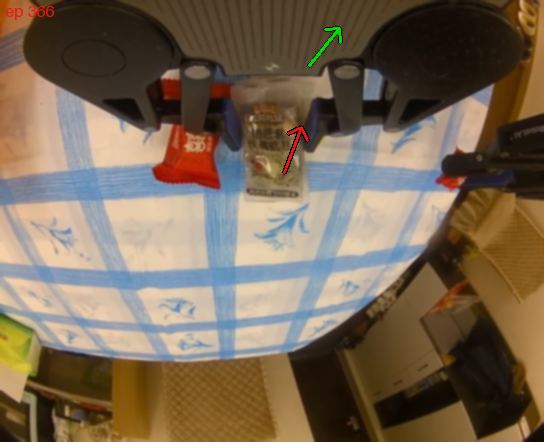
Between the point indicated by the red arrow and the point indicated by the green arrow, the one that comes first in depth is the point indicated by the green arrow.
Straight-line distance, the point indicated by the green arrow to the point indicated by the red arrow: 9 centimeters.
